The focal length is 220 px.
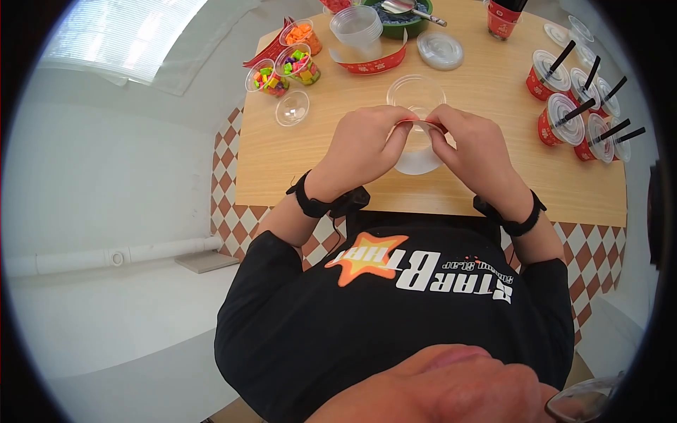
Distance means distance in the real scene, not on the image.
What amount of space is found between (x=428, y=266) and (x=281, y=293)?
0.571 ft

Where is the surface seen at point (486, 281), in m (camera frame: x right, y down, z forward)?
(0.169, 0.072, 0.188)

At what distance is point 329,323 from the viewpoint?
19.7cm

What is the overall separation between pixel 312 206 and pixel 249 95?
19.03 inches

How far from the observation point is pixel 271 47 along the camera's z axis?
0.449 meters

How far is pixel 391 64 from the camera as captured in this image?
35.7 cm

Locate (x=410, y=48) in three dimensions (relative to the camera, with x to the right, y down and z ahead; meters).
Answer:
(0.171, -0.371, 0.353)

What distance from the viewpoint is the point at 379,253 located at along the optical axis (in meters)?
0.259

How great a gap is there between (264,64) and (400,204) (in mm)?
466

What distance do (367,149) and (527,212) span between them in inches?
8.36

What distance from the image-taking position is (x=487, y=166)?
17.2 cm

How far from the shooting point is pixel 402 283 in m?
0.227

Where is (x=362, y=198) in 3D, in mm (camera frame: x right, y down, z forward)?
(39, -23, 292)

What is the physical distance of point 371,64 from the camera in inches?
13.98

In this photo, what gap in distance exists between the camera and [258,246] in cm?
32.9

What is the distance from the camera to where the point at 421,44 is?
12.72 inches
